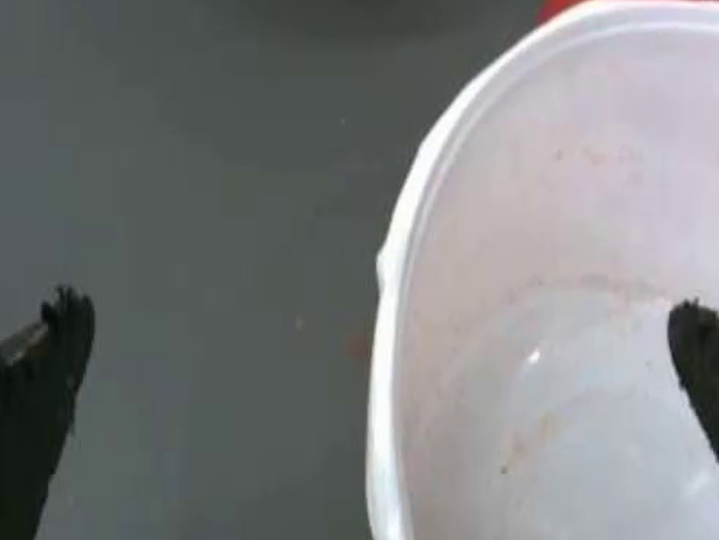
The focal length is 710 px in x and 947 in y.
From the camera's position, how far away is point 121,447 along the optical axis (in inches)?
8.81

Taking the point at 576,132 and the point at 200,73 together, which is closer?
the point at 576,132

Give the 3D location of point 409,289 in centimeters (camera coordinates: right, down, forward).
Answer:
(1.1, 0.3, 16.4)

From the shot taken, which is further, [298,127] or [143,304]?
[298,127]

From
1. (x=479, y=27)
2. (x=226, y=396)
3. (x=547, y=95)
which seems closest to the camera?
(x=547, y=95)

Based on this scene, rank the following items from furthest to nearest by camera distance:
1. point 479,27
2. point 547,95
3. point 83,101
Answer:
point 479,27
point 83,101
point 547,95

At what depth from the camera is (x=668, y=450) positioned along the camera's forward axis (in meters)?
0.264

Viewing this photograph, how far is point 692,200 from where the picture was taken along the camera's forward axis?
25.7 cm

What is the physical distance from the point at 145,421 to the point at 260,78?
0.400ft

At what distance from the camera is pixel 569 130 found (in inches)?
8.99

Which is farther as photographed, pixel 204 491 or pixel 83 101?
pixel 83 101

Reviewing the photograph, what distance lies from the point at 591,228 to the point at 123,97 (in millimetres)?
183

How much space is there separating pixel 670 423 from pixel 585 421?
3.4 cm

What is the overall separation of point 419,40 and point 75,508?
20.7cm

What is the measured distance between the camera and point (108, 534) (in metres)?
0.212

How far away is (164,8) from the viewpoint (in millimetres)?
301

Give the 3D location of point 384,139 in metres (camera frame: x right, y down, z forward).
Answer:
(0.010, -0.040, 0.297)

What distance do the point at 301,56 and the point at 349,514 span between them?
15.1cm

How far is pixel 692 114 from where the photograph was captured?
0.767 ft

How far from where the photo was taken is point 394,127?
0.300 metres

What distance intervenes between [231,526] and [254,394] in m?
0.035

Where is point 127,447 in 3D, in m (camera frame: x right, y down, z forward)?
(-0.075, 0.043, 0.224)

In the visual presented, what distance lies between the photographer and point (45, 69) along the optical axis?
0.908 feet
